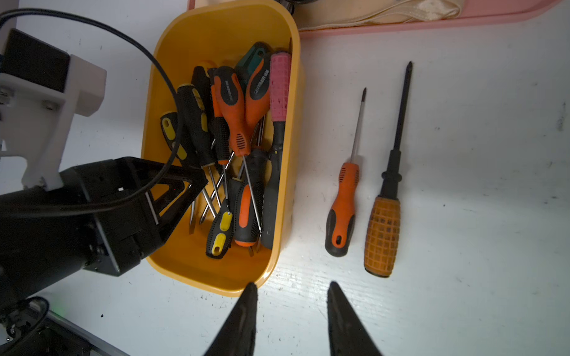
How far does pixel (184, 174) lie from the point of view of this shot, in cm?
Around 19 centimeters.

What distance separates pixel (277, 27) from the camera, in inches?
Around 8 inches.

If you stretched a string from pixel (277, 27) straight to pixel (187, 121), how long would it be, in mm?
Around 127 millimeters.

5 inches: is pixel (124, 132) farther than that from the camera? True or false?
True.

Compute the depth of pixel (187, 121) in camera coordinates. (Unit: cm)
Around 22 centimeters.

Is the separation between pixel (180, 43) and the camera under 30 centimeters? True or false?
True.

